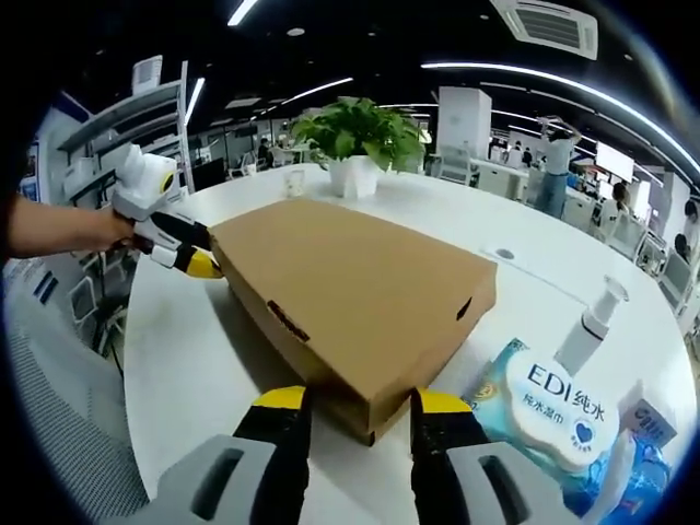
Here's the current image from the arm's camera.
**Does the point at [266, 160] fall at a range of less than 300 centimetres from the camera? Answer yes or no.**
no

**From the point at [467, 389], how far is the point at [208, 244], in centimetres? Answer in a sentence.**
The distance from the point at [467, 389] to the point at [208, 244] is 34.8 centimetres.

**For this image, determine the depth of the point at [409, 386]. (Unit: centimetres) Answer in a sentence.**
The distance between the lens and the point at [409, 386] is 10.3 centimetres.

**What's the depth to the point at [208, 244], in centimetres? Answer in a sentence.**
The point at [208, 244] sits 26.4 centimetres from the camera.

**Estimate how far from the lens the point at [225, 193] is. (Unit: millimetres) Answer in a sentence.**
The range from the camera to the point at [225, 193] is 888 millimetres.

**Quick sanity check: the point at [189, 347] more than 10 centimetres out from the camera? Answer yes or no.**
yes

